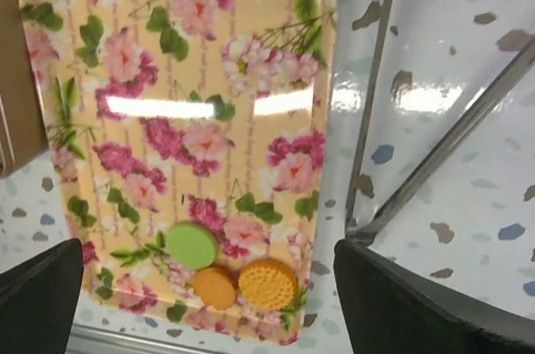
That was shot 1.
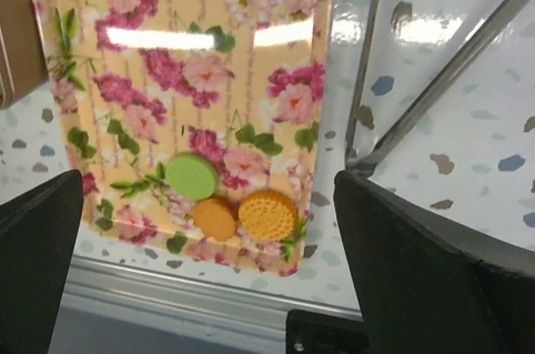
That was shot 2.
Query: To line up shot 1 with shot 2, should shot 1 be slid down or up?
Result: Up.
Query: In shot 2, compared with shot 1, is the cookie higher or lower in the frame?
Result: Higher.
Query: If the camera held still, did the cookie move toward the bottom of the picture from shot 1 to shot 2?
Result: No.
